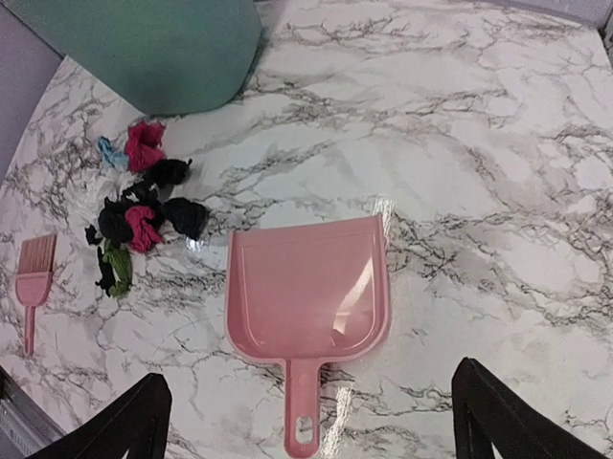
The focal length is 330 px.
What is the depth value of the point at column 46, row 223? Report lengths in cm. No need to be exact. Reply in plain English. The camera sees the point at column 46, row 223 at a depth of 43 centimeters.
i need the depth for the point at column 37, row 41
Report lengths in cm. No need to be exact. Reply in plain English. The camera is separated from the point at column 37, row 41 by 58 centimeters.
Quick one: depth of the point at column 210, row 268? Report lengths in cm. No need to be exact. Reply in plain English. From where the picture was taken, the point at column 210, row 268 is about 32 centimeters away.
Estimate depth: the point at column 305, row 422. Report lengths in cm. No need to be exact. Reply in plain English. The range from the camera to the point at column 305, row 422 is 25 centimeters.
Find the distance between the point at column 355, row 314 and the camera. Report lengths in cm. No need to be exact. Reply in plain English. The point at column 355, row 314 appears at a camera distance of 27 centimeters.
